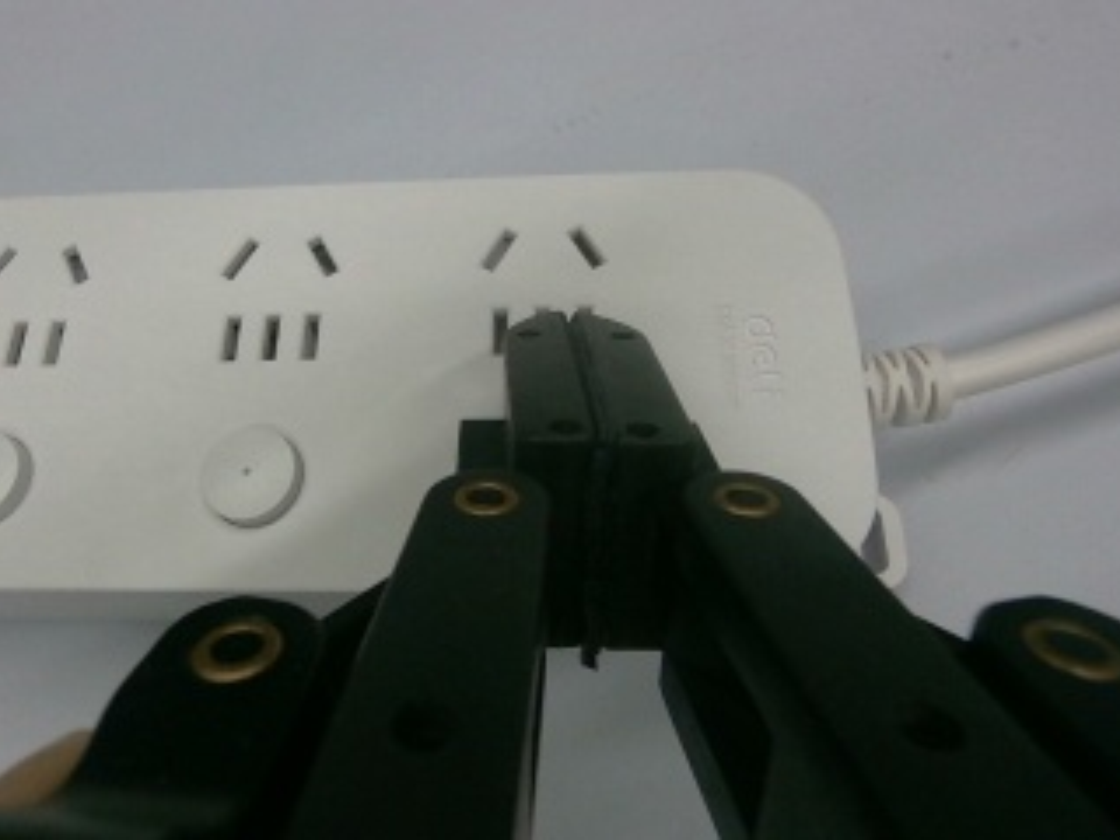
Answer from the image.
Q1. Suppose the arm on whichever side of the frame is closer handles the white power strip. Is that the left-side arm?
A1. Yes.

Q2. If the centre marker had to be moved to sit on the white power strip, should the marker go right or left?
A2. Left.

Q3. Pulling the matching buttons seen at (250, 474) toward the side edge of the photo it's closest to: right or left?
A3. Left.

